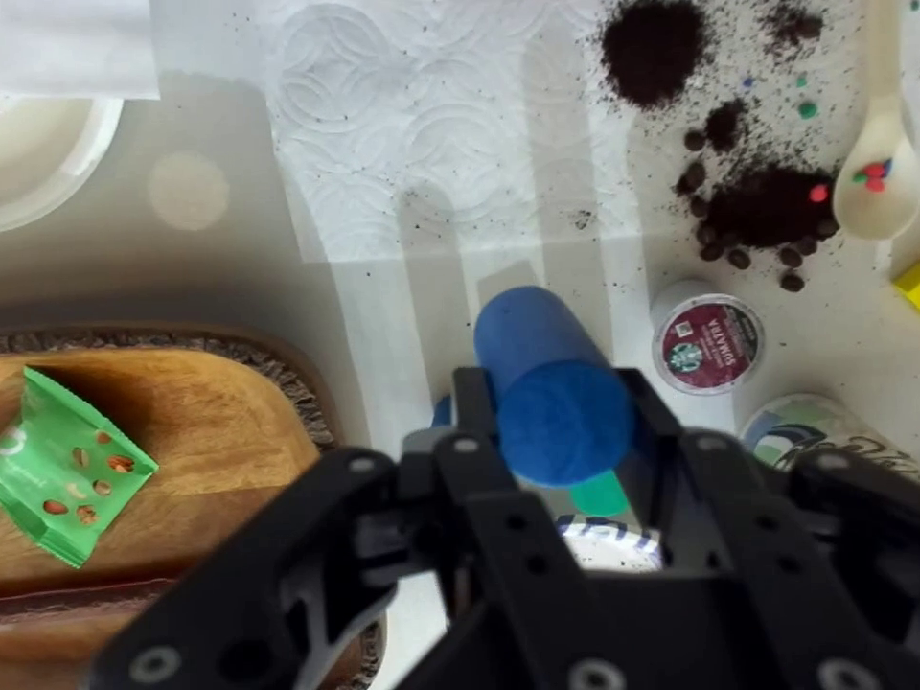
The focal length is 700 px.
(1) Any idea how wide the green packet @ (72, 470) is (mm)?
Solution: ~78 millimeters.
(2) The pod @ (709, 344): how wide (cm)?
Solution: ~4.8 centimeters.
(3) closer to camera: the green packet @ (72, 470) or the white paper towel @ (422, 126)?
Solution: The white paper towel.
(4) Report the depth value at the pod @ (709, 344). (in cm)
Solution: ~31.4 centimeters.
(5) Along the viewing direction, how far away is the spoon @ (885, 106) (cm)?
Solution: ~30.0 centimeters.
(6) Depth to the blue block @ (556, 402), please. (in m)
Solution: ~0.154 meters.
